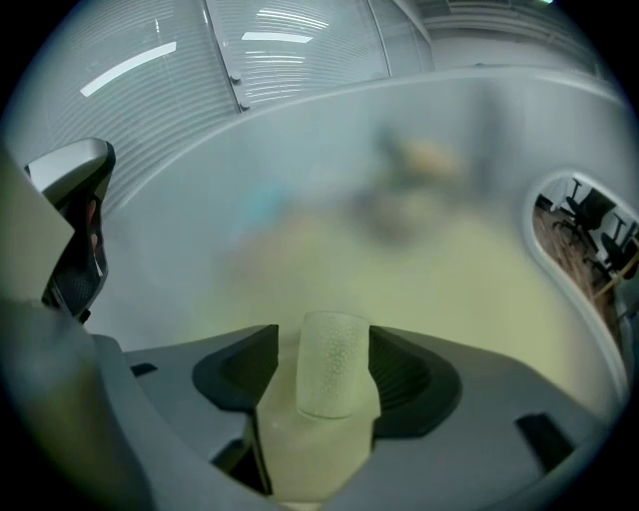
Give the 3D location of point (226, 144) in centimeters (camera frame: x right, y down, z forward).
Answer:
(-27.6, -32.2, 34.1)

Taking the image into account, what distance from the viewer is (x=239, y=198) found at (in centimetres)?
36.2

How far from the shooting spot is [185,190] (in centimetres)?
31.8

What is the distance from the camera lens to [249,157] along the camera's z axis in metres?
0.385

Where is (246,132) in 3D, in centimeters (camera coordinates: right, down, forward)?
(-22.4, -36.7, 35.3)

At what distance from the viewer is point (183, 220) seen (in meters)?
0.329

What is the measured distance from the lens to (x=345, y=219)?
13.57 inches

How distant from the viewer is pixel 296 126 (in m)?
0.415

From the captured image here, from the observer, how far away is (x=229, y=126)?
0.320m

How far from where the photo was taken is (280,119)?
0.391 meters

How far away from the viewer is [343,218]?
0.345 meters
